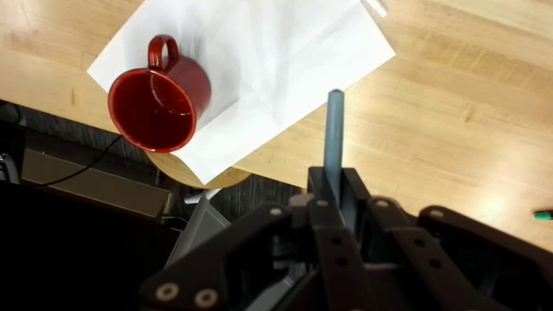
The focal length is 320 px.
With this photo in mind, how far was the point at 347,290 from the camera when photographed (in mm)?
75

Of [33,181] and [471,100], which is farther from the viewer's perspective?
[33,181]

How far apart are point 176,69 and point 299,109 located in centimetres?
14.9

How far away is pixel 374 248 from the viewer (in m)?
0.122

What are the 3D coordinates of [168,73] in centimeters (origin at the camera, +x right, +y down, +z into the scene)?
(-10.4, -7.9, 31.2)

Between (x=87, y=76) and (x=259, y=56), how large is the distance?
8.60 inches

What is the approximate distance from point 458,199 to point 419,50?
215 mm

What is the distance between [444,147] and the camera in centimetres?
39.9

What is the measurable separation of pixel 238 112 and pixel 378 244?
1.028 feet

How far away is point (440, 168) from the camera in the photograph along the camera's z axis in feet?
1.359

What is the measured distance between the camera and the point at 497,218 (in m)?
0.440

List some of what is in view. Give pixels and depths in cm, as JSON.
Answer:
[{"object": "slim green pen", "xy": [334, 133], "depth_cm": 16.1}]

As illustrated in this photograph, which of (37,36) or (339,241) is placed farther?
(37,36)

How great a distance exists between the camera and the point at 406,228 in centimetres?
10.3

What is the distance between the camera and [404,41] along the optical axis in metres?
0.341

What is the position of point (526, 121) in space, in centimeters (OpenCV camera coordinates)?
(28.7, -3.9, 36.9)

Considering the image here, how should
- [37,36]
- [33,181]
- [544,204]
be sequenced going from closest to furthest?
[37,36] < [544,204] < [33,181]

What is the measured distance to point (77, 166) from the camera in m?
1.454
